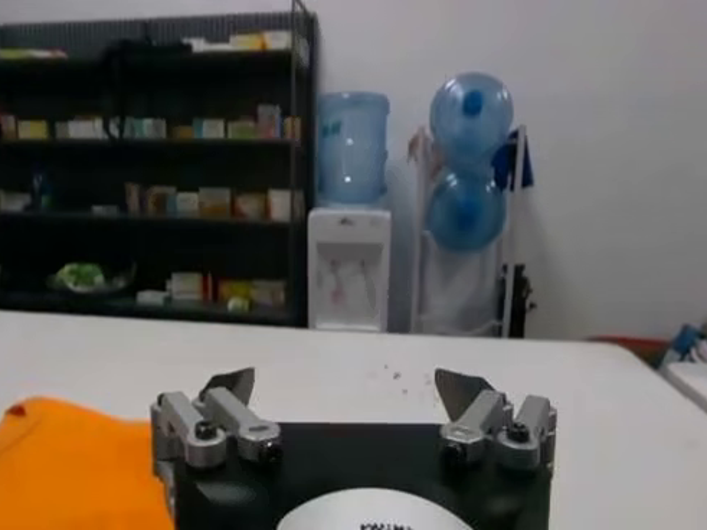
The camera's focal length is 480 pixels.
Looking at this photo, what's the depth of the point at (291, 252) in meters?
1.77 meters
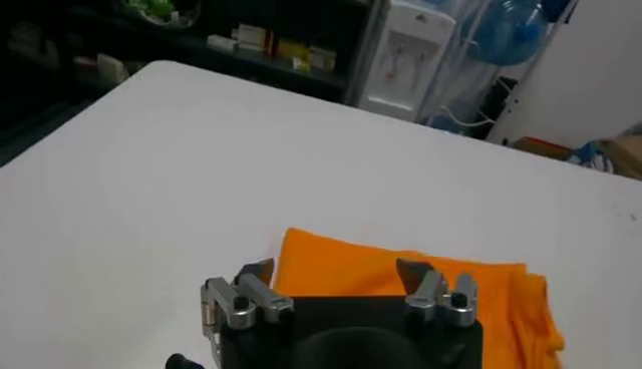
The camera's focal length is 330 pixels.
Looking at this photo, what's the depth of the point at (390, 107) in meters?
1.60 meters
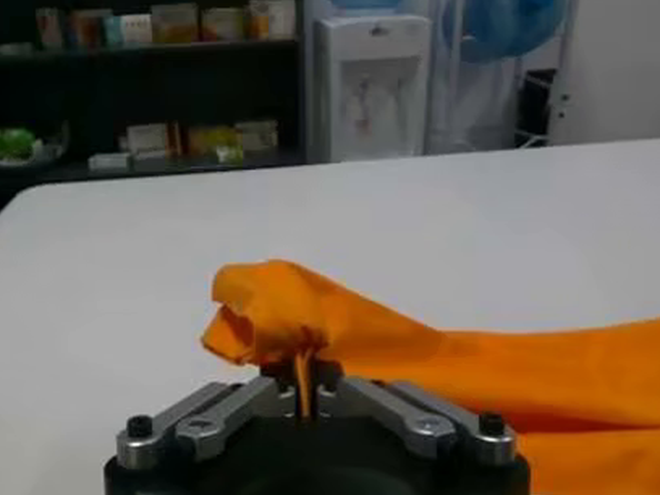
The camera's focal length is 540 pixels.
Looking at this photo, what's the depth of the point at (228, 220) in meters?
0.52 meters
